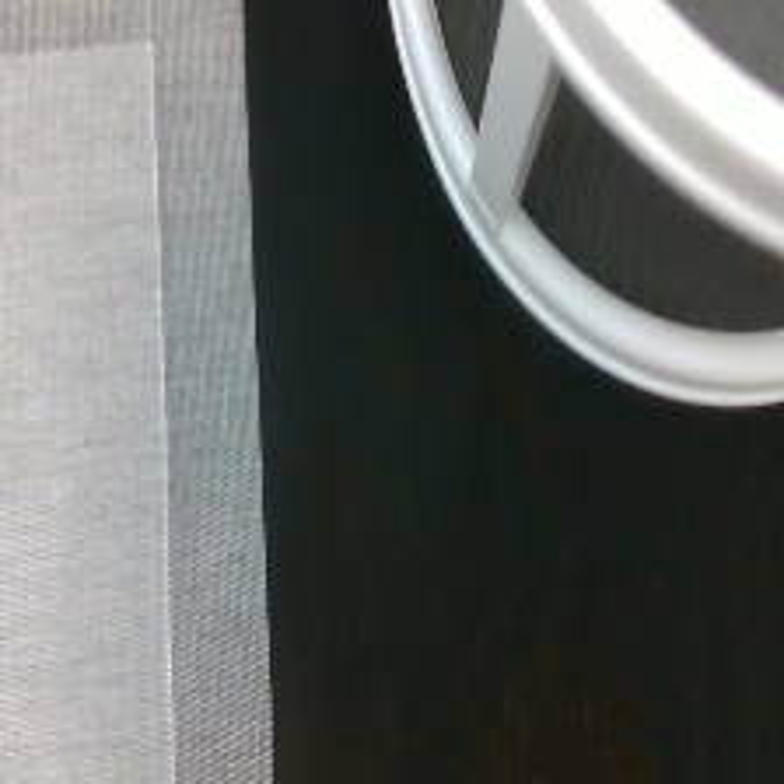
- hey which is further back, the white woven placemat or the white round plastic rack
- The white woven placemat is the more distant one.
